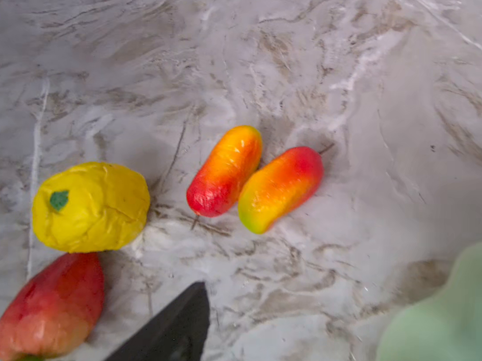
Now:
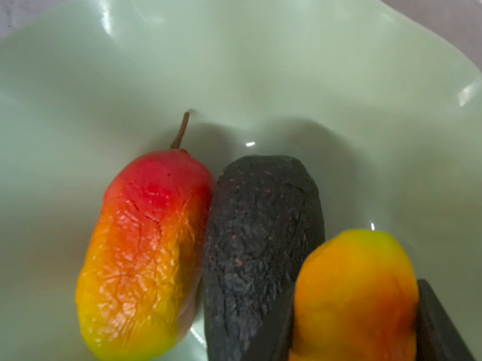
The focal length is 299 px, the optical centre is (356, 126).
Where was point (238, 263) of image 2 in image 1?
out of view
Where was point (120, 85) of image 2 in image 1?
[474, 295]
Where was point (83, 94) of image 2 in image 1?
[463, 301]
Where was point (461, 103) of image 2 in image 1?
out of view
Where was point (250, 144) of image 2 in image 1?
out of view
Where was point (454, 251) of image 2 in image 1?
out of view
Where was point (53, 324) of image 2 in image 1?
out of view
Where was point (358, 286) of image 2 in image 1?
out of view
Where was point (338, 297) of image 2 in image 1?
out of view
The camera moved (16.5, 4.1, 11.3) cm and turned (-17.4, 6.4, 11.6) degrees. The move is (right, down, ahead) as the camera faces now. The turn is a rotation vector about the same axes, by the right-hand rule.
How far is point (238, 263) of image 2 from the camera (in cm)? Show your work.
Match in image 1: out of view, so can't triangulate
Depth ≈ 10.5 cm
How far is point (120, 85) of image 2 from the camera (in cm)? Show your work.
Match in image 1: (474, 295)
Lens distortion: small, but non-square pixels can throw off triangulation
Depth ≈ 12.0 cm
